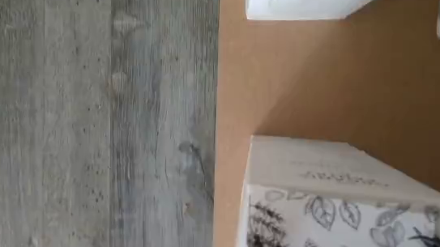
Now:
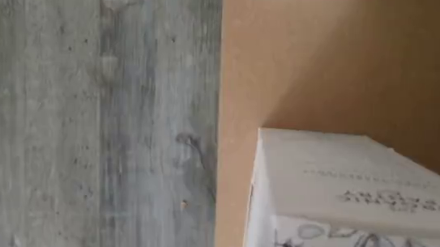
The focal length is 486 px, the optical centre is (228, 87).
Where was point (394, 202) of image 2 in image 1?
[341, 179]
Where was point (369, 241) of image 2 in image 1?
[316, 202]
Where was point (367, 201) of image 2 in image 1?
[321, 177]
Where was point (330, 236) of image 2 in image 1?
[288, 199]
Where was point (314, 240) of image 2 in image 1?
[277, 202]
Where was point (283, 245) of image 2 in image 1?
[254, 206]
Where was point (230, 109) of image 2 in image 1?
[226, 119]
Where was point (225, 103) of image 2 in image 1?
[221, 113]
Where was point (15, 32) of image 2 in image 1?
[36, 52]
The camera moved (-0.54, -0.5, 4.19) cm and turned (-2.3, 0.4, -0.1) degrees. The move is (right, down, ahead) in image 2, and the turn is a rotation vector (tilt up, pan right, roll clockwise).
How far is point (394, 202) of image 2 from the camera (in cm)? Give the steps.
Same point in image 1: (341, 179)
Lens distortion: small
Corrected for the turn = (341, 179) rotated by (2.3, -0.4, 0.1) degrees = (337, 159)
Shift in x = 337 − 394 = -57 px
Pixels from centre = 337 − 228 = 109 px
Depth = (focal length × move right − pixels from centre × move ahead) ÷ shift = (486 × (-0.54) − 109 × 4.19) ÷ (-57) = (-262.44 − 456.71) ÷ (-57) = -719.15 ÷ (-57) = 12.6 cm
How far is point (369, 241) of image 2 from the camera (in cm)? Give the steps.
Same point in image 1: (316, 202)
Lens distortion: small
Corrected for the turn = (316, 202) rotated by (2.3, -0.4, 0.1) degrees = (312, 182)
Shift in y = 182 − 241 = -59 px
Pixels from centre = 182 − 87 = 95 px
Depth = (focal length × move down − pixels from centre × move ahead) ÷ shift = (486 × (-0.5) − 95 × 4.19) ÷ (-59) = (-243 − 398.05) ÷ (-59) = -641.05 ÷ (-59) = 10.9 cm
